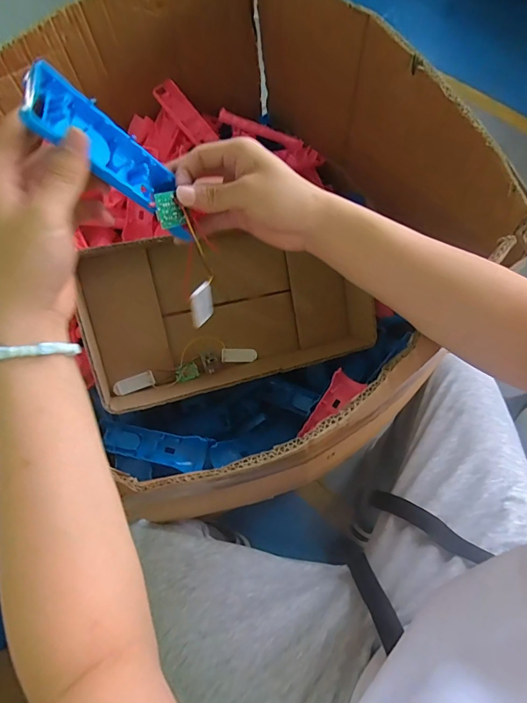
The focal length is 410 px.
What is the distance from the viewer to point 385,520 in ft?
1.696

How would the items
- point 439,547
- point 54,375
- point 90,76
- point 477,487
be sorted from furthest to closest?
point 90,76, point 477,487, point 439,547, point 54,375

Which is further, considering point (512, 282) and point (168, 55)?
point (168, 55)

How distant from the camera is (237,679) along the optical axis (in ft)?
1.330

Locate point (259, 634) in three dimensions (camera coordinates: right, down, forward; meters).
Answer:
(-0.004, 0.297, 0.432)

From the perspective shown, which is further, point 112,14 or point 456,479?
point 112,14

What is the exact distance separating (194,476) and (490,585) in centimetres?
24.3

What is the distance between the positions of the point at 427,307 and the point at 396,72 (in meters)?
0.368

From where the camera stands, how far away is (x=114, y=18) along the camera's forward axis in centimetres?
59.9

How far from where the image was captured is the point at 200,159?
13.21 inches

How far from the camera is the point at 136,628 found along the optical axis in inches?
9.80

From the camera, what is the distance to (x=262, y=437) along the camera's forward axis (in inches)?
25.39

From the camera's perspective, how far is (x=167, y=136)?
0.720m

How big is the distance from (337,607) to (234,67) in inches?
32.66

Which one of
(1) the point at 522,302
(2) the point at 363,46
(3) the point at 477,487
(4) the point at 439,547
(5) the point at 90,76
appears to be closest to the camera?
(1) the point at 522,302

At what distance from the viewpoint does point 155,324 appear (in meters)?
0.611

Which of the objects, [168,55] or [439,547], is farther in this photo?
[168,55]

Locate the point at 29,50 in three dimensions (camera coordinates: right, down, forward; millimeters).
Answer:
(-318, -409, 559)

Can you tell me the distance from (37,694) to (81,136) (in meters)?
0.324

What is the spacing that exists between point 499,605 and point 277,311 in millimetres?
476

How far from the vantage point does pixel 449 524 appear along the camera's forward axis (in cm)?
46.7

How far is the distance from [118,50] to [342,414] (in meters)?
0.661

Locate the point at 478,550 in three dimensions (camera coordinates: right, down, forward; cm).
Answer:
(22.5, 20.9, 43.2)
